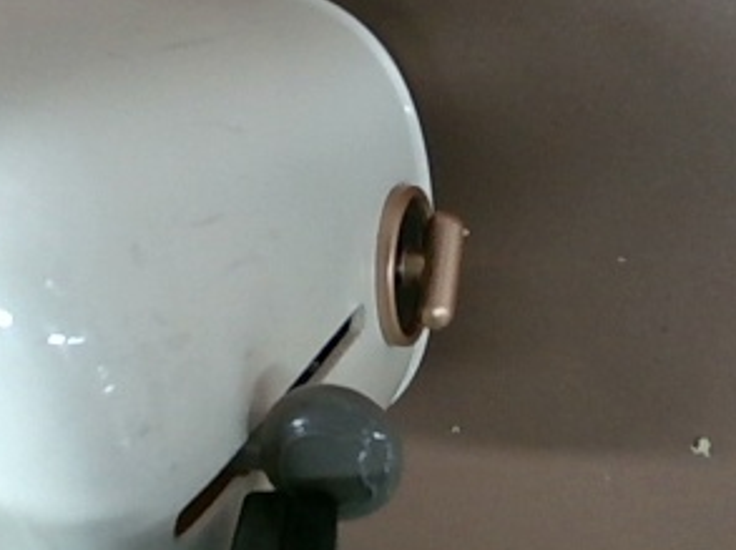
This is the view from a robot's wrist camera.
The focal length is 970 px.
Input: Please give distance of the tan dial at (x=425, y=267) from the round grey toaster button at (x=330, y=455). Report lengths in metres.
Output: ~0.092 metres
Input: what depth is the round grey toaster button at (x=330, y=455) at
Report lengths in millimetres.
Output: ~150 millimetres
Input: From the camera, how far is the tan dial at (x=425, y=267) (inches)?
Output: ~9.3 inches
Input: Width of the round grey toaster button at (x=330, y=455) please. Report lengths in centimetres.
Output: ~2.3 centimetres
